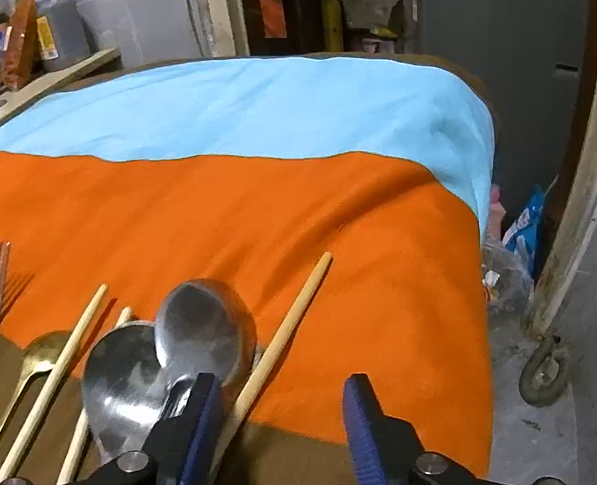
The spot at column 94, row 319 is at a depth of 0.16 meters.
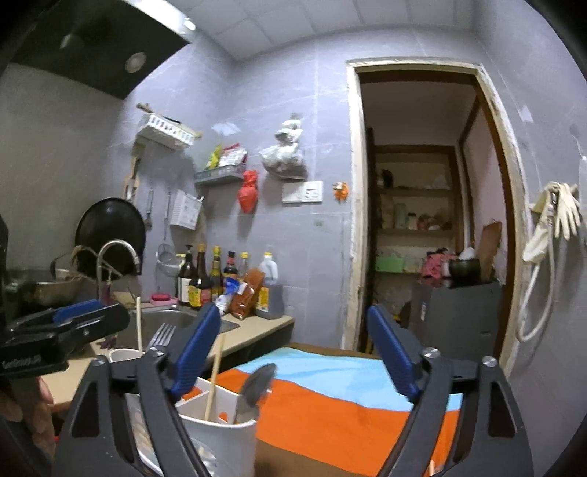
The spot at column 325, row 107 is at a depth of 0.89 meters.
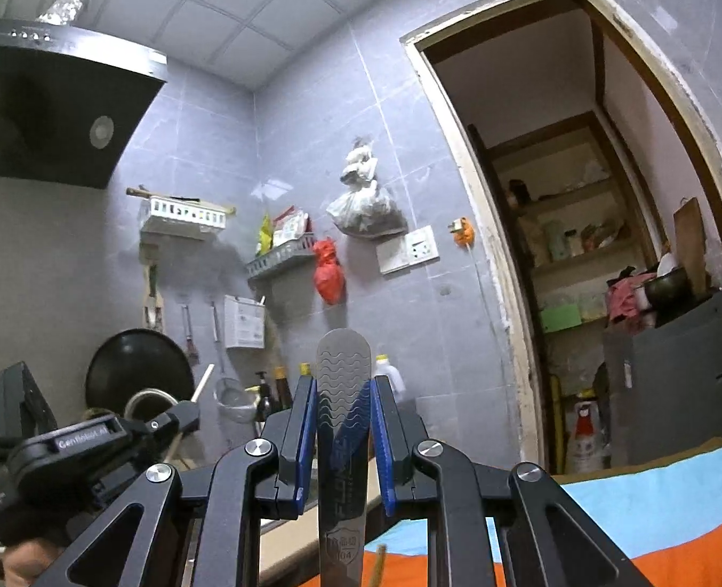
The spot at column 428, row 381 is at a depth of 0.81 meters.
